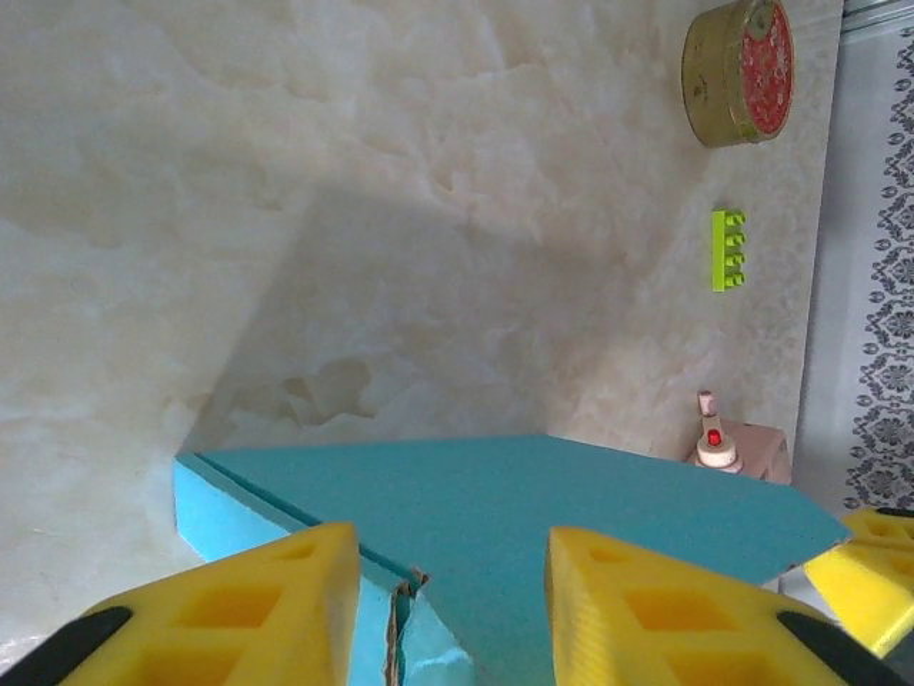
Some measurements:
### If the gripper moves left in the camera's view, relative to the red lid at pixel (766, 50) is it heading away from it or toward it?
away from it

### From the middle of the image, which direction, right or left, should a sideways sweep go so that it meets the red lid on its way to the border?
right

